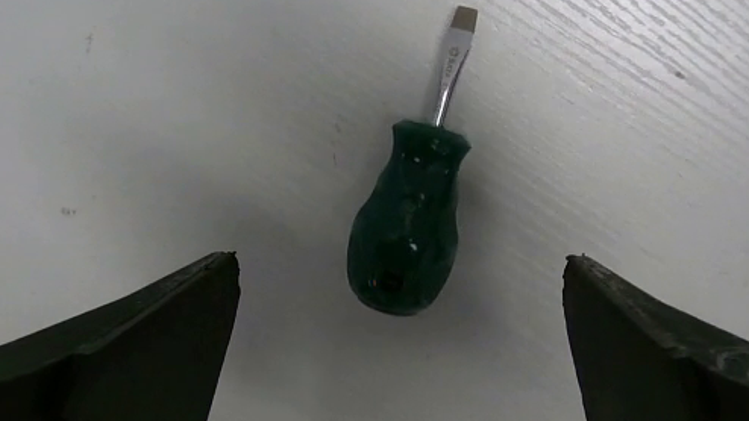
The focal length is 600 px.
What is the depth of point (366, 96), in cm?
19.6
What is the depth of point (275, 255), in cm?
21.5
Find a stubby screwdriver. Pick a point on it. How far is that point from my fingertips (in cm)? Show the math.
Where the fingertips would meet: pixel (397, 268), depth ≈ 14.9 cm
Stubby screwdriver: pixel (411, 223), depth ≈ 17.7 cm
Forward = object depth − fingertip depth = 17.7 − 14.9 = 2.8 cm
Right of the fingertips ≈ 0.3 cm
Down from the fingertips ≈ -1.0 cm
Distance = √(forward² + right² + down²) = √(2.8² + 0.3² + (-1.0)²) = 3.0 cm
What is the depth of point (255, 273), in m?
0.22
